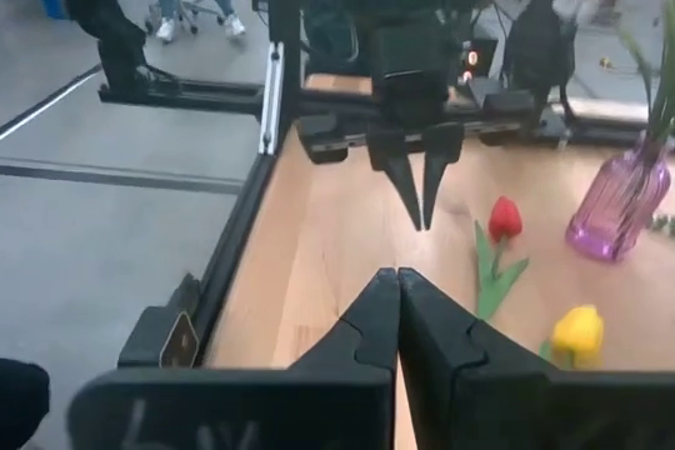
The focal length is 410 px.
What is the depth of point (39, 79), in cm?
248.5
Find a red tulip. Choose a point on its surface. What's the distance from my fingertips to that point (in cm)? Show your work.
Where the fingertips would meet: at (398, 290), depth ~ 10.9 cm
Red tulip: at (504, 219), depth ~ 41.1 cm
Ahead = object depth - fingertip depth = 41.1 - 10.9 = 30.2 cm
Right of the fingertips ~ 13.7 cm
Down from the fingertips ~ -2.1 cm
Distance = sqrt(ahead**2 + right**2 + down**2) = sqrt(30.2**2 + 13.7**2 + (-2.1)**2) = 33.2 cm
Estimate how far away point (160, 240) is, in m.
1.49
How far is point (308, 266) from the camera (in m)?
0.38
